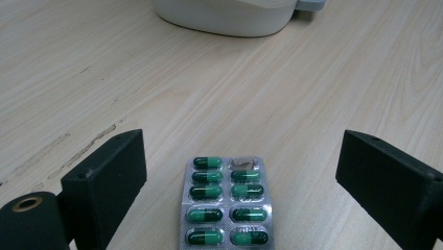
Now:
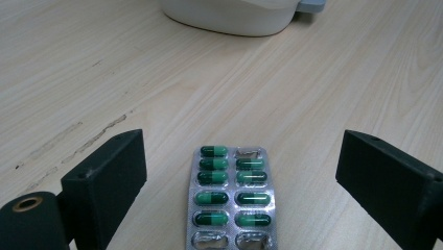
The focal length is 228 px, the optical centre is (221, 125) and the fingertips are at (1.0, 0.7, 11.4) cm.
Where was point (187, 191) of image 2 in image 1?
[180, 206]
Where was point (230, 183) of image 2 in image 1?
[225, 197]
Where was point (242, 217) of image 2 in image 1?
[238, 235]
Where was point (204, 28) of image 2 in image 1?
[197, 29]
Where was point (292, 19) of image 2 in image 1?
[290, 18]
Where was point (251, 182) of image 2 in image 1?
[247, 197]
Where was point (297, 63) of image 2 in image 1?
[295, 64]
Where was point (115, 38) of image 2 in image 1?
[104, 41]
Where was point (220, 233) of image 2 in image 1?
out of view
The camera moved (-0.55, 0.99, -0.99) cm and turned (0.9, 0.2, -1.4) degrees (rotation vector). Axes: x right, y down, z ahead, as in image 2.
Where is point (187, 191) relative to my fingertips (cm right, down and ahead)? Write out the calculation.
Match in image 1: (180, 206)
Lens distortion: small
Corrected for the turn = (180, 206) rotated by (-0.9, -0.2, 1.4) degrees = (177, 209)
Shift in y = 209 - 191 = 18 px
Pixels from centre = 209 - 125 = 84 px
Depth = (focal length * move down - pixels from centre * move ahead) / shift = (228 * 0.99 - 84 * (-0.99)) / 18 = (225.72 - (-83.16)) / 18 = 308.88 / 18 = 17.2 cm
Right of the camera = (x - centre x) * depth / focal length = (187 - 221) * 17.2 / 228 = -2.6 cm
Down from the camera = (y - centre y) * depth / focal length = (191 - 125) * 17.2 / 228 = 5.0 cm
From the fingertips = (right, down, depth) - fingertips = (-2.6, 5.0, 17.2) - (1.0, 0.7, 11.4) = (-3.6, 4.3, 5.8) cm
If I closed now, would that point be between the fingertips? no
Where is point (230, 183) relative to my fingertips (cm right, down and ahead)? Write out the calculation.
Match in image 1: (225, 197)
Lens distortion: small
Corrected for the turn = (225, 197) rotated by (-0.9, -0.2, 1.4) degrees = (222, 201)
Shift in y = 201 - 183 = 18 px
Pixels from centre = 201 - 125 = 76 px
Depth = (focal length * move down - pixels from centre * move ahead) / shift = (228 * 0.99 - 76 * (-0.99)) / 18 = (225.72 - (-75.24)) / 18 = 300.96 / 18 = 16.7 cm
Right of the camera = (x - centre x) * depth / focal length = (230 - 221) * 16.7 / 228 = 0.7 cm
Down from the camera = (y - centre y) * depth / focal length = (183 - 125) * 16.7 / 228 = 4.2 cm
From the fingertips = (right, down, depth) - fingertips = (0.7, 4.2, 16.7) - (1.0, 0.7, 11.4) = (-0.3, 3.5, 5.3) cm
If I closed now, would that point be between the fingertips? no
